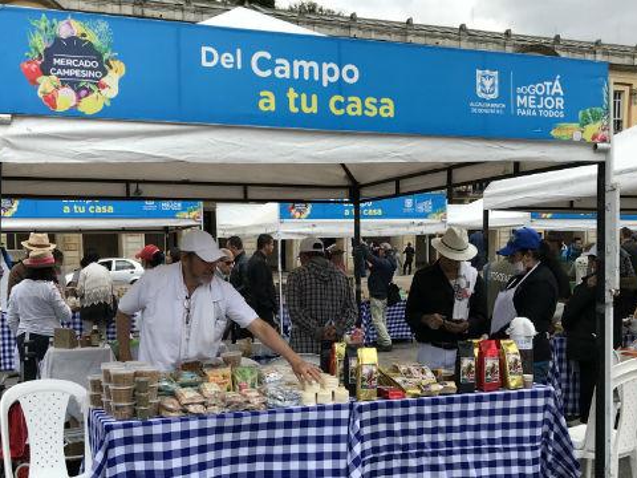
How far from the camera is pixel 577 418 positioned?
5.54 m

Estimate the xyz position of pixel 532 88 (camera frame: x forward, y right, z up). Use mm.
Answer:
(3438, 1197, 843)

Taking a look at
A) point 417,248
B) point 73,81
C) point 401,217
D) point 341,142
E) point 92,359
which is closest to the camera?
point 73,81

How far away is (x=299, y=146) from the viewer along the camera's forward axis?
3.03m

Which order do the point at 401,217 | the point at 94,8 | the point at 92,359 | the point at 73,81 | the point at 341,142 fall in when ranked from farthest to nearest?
1. the point at 94,8
2. the point at 401,217
3. the point at 92,359
4. the point at 341,142
5. the point at 73,81

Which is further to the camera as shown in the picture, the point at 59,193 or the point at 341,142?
the point at 59,193

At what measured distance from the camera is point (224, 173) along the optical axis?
17.6 feet

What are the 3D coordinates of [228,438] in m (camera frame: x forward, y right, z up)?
(2.88, -0.43, -0.95)

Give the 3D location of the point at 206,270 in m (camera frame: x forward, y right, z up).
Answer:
(3.37, -0.63, -0.17)

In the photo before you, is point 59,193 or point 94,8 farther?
point 94,8

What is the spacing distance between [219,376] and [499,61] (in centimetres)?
227

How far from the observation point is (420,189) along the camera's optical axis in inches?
210

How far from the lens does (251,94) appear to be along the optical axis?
2917 millimetres

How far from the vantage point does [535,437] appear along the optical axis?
3435 millimetres

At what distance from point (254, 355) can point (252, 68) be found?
8.06 feet

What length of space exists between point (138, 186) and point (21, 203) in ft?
15.7

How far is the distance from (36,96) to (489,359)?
8.61 ft

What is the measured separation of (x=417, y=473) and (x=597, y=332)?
53.4 inches

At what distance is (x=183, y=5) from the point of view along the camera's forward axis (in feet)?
82.3

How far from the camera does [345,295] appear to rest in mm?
5523

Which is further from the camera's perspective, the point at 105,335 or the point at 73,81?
the point at 105,335

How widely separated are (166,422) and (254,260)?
501 centimetres

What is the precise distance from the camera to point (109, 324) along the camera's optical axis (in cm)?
757
